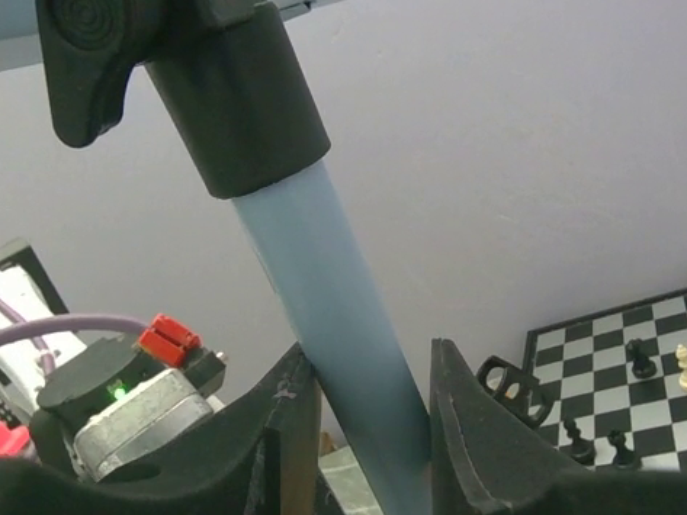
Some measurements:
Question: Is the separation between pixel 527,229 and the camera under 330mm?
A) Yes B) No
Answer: B) No

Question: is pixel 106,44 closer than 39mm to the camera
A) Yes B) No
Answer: B) No

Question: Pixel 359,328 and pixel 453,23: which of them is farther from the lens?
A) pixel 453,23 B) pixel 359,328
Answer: A) pixel 453,23

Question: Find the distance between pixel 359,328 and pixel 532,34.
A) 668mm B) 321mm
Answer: A) 668mm

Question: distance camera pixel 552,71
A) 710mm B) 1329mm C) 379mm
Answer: A) 710mm

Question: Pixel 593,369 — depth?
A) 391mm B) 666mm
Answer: B) 666mm

